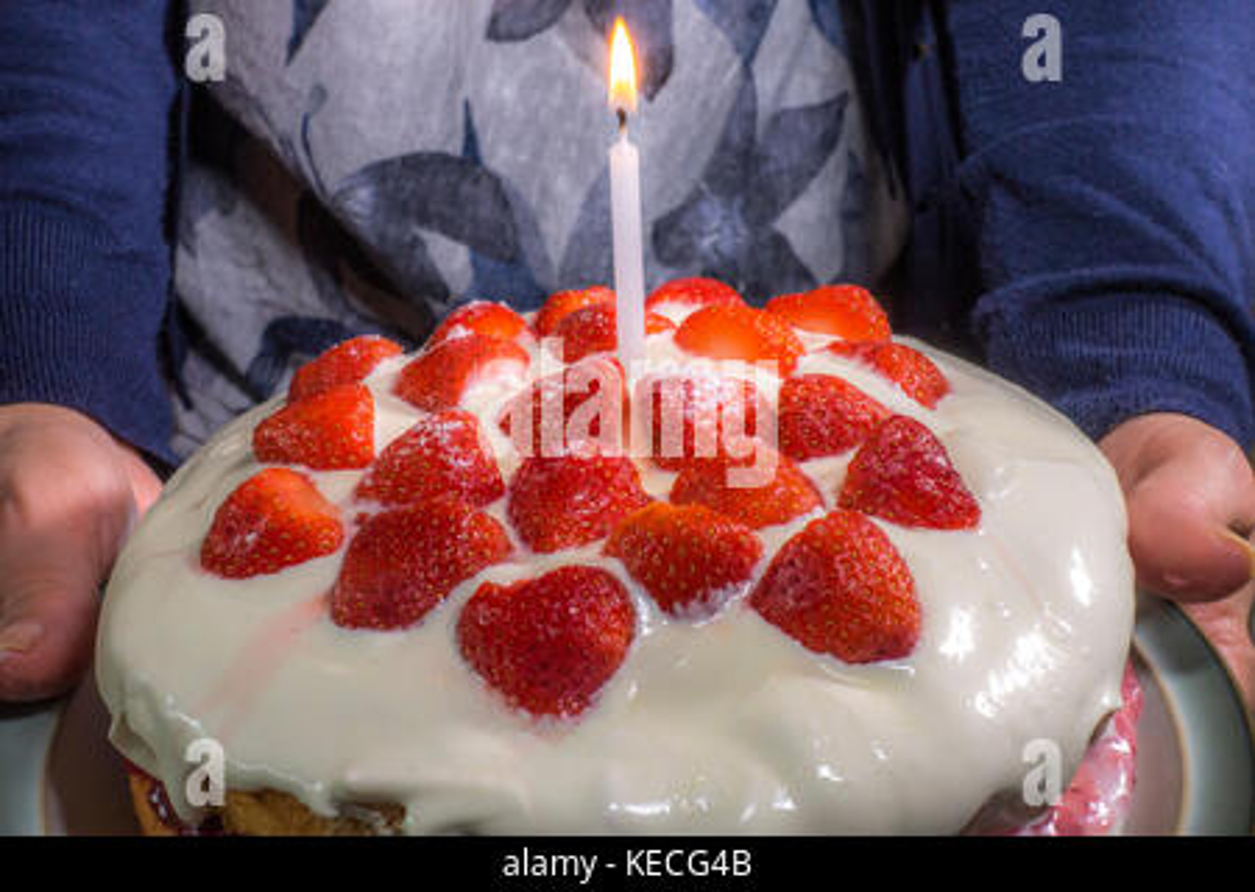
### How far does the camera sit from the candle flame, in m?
Approximately 0.348 metres

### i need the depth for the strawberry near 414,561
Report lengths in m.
Approximately 0.321 metres

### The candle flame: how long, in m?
Approximately 0.019 metres

